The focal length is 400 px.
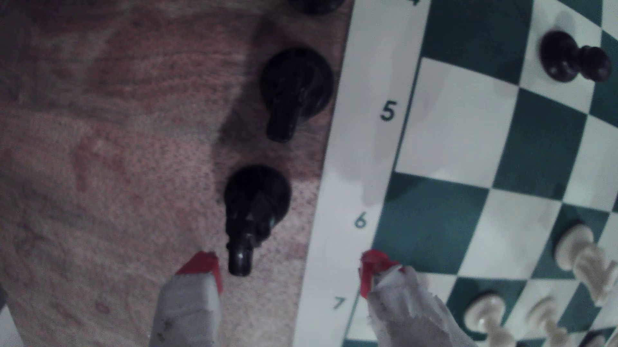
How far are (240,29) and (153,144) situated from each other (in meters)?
0.048

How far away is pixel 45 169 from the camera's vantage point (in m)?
0.123

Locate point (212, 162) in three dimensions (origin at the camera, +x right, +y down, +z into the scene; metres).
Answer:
(-0.036, -0.006, 0.124)

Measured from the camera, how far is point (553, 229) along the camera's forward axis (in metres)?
0.137

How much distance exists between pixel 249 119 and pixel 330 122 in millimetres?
25

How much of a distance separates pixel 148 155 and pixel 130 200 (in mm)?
20

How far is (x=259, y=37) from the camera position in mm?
109

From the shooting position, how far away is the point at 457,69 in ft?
0.372

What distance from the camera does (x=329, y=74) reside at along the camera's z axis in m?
0.112

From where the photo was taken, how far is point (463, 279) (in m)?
0.144

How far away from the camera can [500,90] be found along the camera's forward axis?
0.116 meters

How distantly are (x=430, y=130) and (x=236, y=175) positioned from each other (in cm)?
6.3

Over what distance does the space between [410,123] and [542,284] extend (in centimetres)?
10.1

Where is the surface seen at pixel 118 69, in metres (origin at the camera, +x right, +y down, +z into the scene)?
(-0.068, -0.037, 0.110)

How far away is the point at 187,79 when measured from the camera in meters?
0.113

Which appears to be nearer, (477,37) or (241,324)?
(477,37)

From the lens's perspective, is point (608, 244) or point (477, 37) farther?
point (608, 244)

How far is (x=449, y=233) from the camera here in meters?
0.136

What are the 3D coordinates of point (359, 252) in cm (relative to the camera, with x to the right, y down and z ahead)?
(1.2, 2.5, 13.8)

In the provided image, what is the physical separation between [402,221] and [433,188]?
0.052 feet
